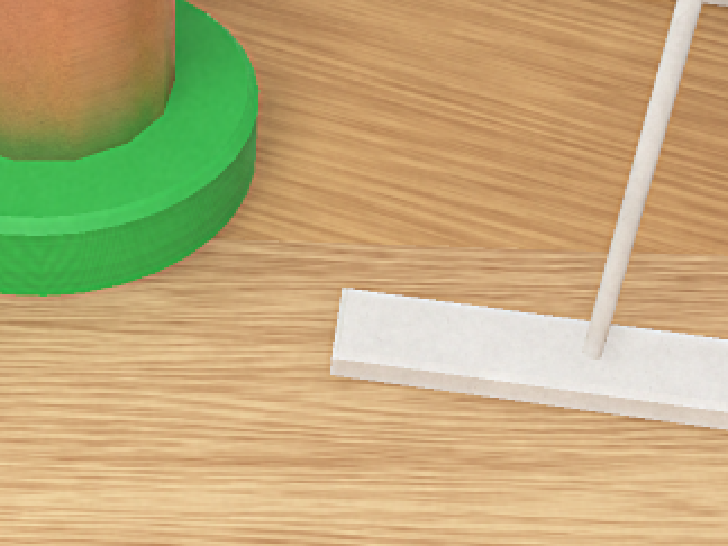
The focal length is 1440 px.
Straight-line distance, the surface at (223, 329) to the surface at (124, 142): 6.9 centimetres.
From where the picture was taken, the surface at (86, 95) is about 44.6 centimetres away.
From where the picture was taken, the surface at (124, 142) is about 46.9 centimetres away.
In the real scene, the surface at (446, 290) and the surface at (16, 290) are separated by 14.1 centimetres, point to point.
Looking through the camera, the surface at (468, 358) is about 44.9 centimetres away.
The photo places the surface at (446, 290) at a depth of 48.5 centimetres.
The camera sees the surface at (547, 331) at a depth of 45.9 centimetres.
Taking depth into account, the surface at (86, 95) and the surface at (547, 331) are 16.3 centimetres apart.
